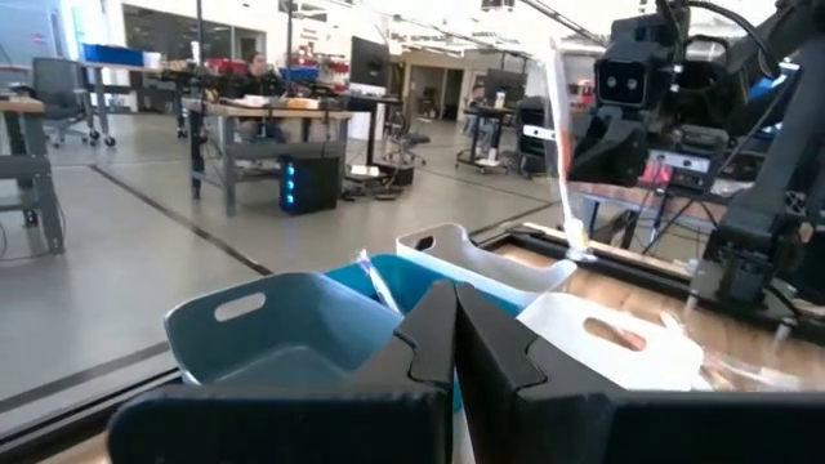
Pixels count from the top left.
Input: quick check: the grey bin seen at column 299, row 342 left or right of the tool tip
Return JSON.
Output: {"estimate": "left"}
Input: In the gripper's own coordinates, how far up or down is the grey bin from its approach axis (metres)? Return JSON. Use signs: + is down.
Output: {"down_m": 0.186}
